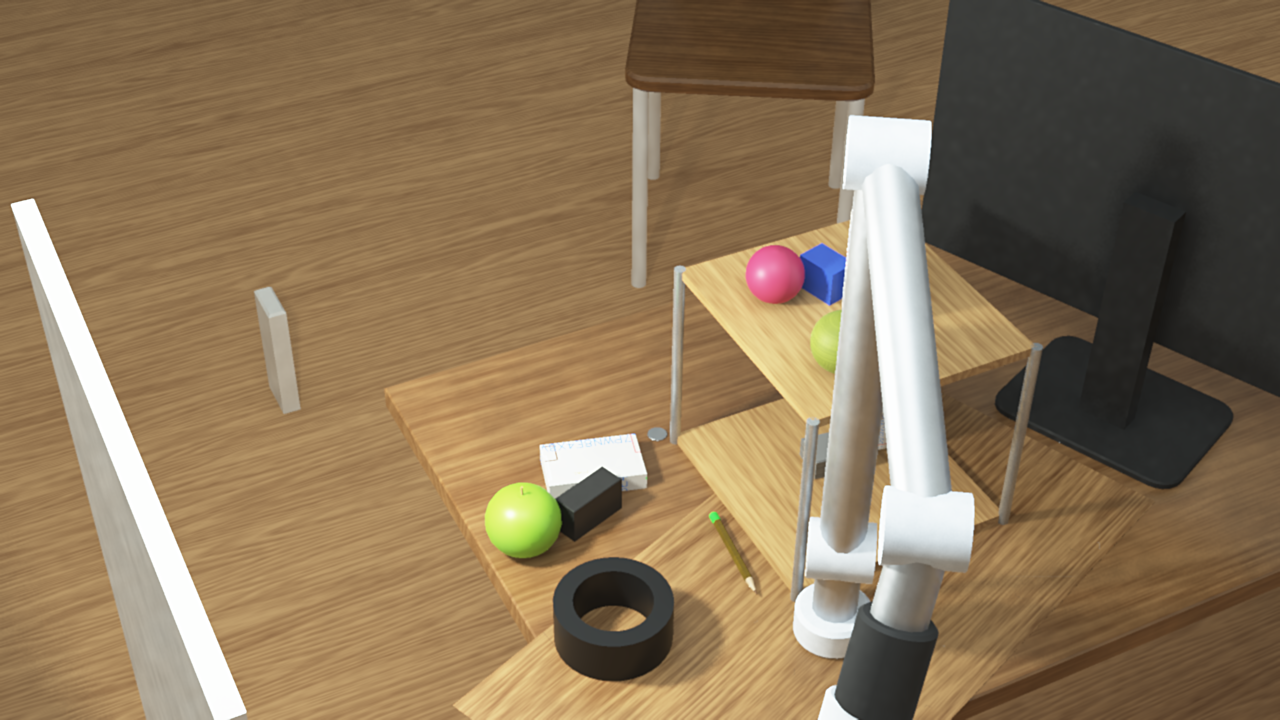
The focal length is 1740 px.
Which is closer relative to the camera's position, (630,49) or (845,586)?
(845,586)

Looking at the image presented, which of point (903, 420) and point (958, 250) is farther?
point (958, 250)

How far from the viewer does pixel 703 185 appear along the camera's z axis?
3607mm

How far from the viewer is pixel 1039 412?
1892mm

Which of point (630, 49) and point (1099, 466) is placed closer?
point (1099, 466)

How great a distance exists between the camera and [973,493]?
1791 mm

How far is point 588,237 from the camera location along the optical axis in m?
3.46

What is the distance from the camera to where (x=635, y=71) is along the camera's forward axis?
10.015ft

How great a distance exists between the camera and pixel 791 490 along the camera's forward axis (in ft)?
5.88

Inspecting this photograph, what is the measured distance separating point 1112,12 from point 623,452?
2827 mm

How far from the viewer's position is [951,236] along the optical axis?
6.331ft

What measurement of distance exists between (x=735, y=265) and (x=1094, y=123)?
0.39 metres

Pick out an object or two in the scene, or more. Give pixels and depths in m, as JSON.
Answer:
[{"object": "pencil", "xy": [732, 550], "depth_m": 1.725}, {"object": "ball", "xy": [775, 274], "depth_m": 1.640}]

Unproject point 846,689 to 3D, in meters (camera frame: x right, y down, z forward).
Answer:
(0.148, 0.236, 1.244)

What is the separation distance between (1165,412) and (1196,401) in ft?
0.14

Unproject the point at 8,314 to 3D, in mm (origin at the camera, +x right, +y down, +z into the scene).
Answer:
(-1180, -85, 3246)

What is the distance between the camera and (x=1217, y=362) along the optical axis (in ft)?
5.84

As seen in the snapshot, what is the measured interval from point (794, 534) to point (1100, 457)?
1.160 feet
